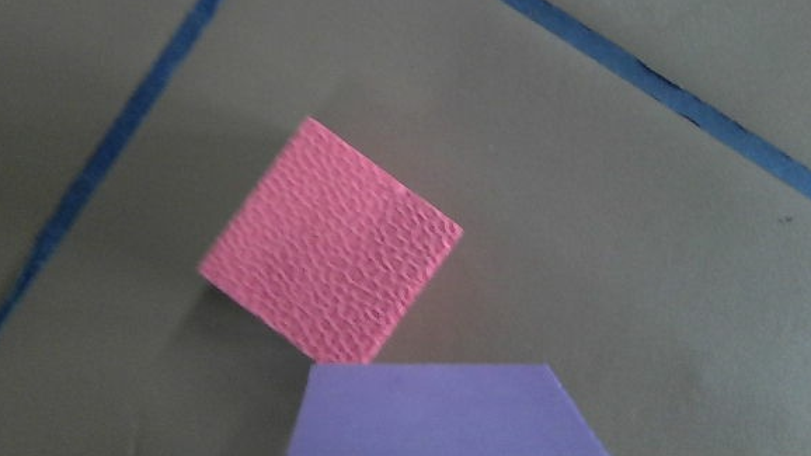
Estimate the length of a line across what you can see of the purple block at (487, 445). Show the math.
True size ~ 6.1 cm
Opposite edges: (289, 445), (602, 445)
Size in pixels = 602 - 289 = 313 px
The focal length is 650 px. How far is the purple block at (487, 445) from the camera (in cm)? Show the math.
Depth = focal length * true size / size in pixels = 650 * 6.1 / 313 = 12.7 cm
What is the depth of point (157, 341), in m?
0.265
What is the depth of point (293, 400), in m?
0.262
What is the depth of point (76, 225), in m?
0.270
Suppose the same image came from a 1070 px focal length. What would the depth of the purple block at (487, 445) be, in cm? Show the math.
Depth = focal length * true size / size in pixels = 1070 * 6.1 / 313 = 20.9 cm
